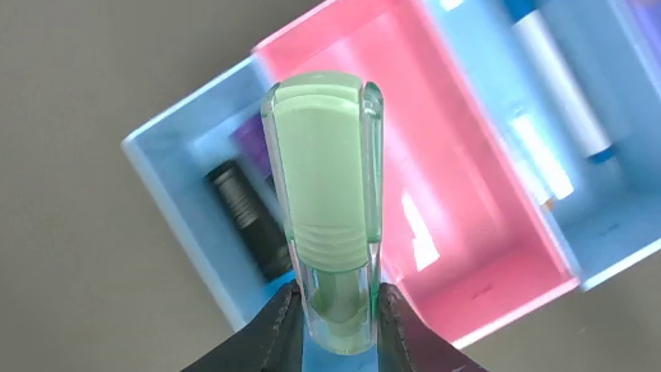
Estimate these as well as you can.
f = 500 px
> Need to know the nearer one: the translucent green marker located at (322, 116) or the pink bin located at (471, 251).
translucent green marker
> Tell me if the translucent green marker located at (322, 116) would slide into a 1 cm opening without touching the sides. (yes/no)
no
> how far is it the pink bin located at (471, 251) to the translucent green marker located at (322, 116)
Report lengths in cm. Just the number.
21.2
